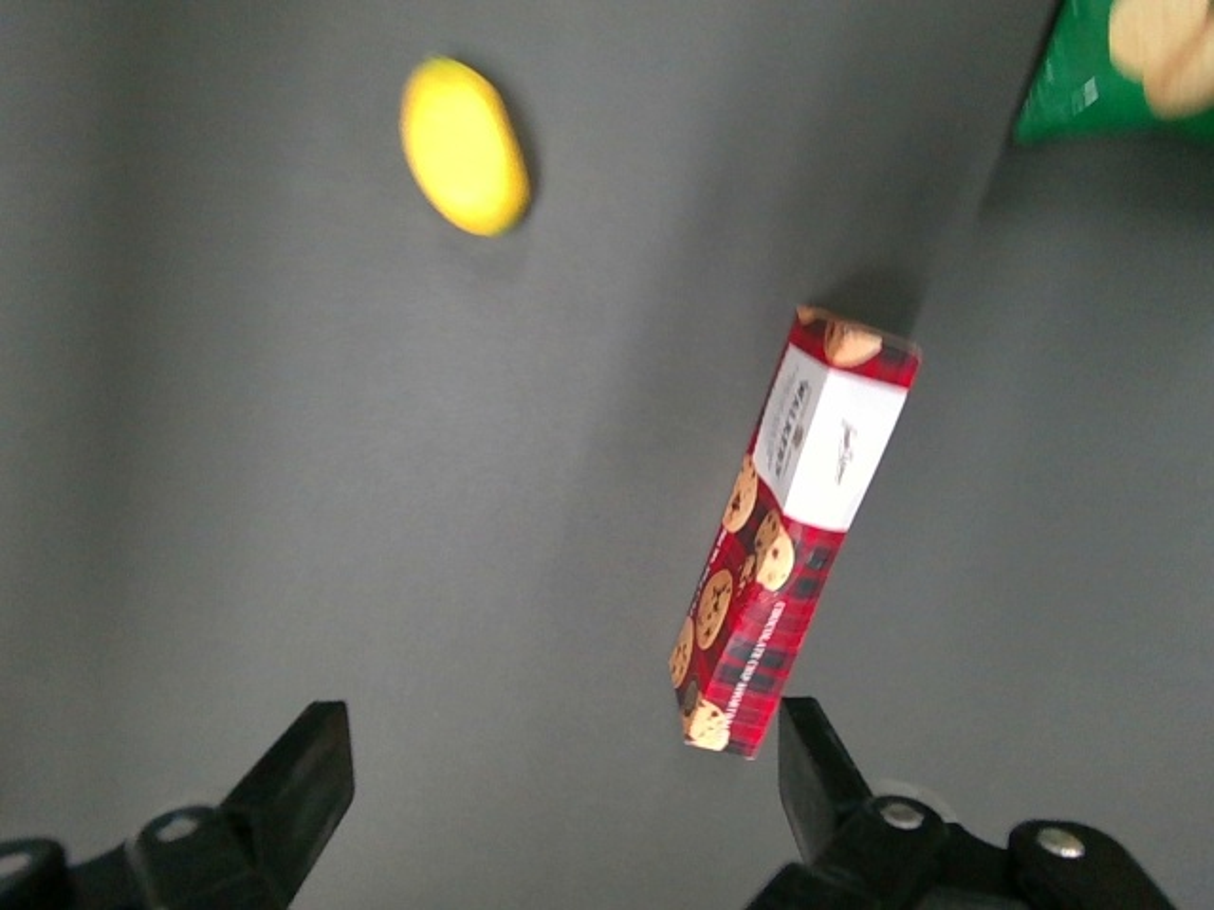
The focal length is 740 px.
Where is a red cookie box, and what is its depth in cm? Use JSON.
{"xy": [793, 531], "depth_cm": 35.1}
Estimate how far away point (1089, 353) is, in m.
0.43
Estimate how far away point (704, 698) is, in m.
0.38
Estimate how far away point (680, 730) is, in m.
0.52
